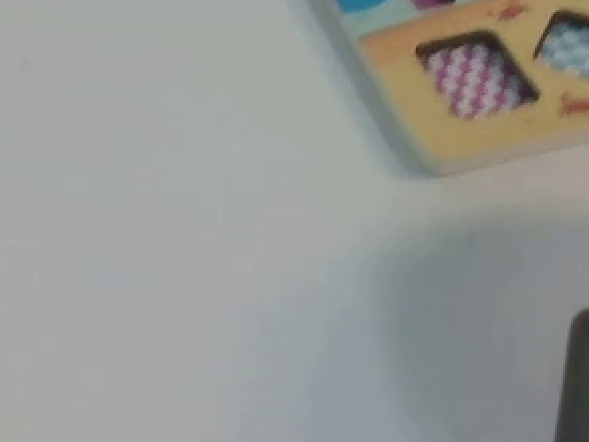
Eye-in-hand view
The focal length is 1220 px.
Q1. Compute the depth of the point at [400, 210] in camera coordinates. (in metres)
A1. 0.310 metres

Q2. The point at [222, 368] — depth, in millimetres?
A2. 274 millimetres

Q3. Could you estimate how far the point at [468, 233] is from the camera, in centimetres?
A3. 30.7 centimetres

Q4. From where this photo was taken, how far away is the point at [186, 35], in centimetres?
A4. 35.5 centimetres

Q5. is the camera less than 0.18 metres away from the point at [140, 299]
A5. nope

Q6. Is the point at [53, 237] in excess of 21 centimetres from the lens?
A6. yep

